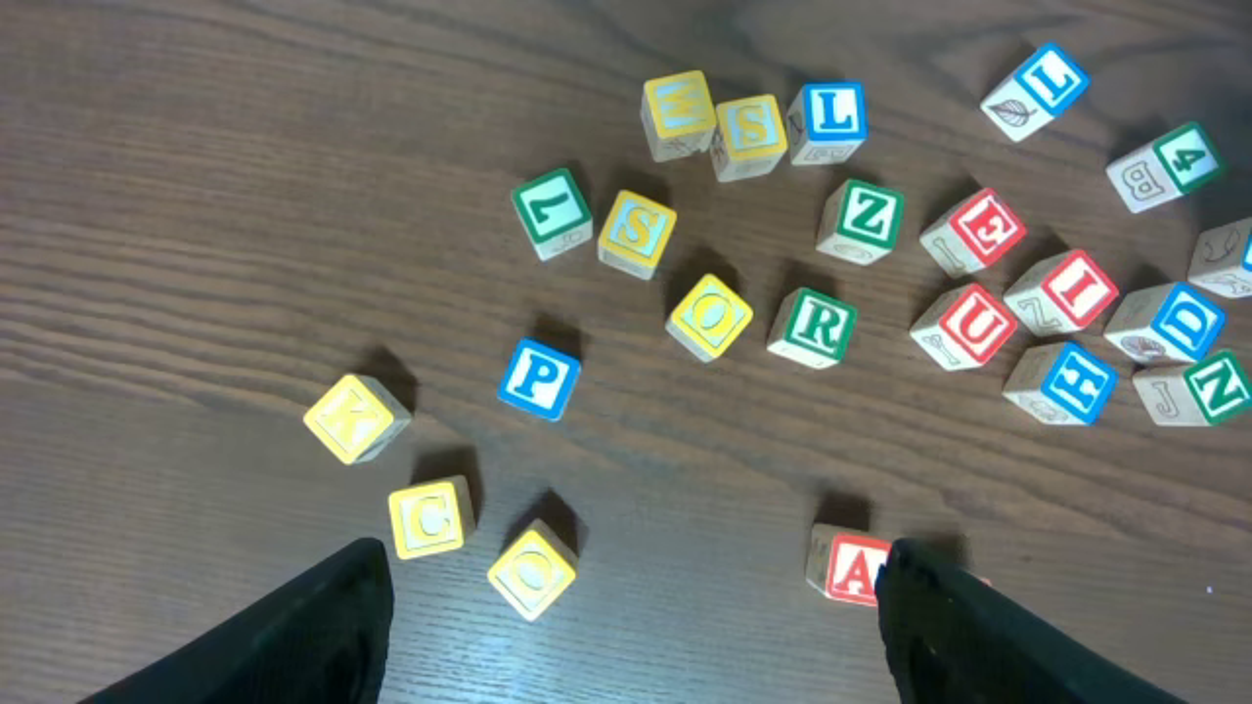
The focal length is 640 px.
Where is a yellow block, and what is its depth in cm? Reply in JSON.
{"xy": [433, 509], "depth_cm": 28.4}
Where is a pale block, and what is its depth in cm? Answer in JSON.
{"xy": [1063, 292], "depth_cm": 30.8}
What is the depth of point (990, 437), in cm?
33.0
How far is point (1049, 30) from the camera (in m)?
0.356
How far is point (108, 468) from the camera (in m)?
0.309
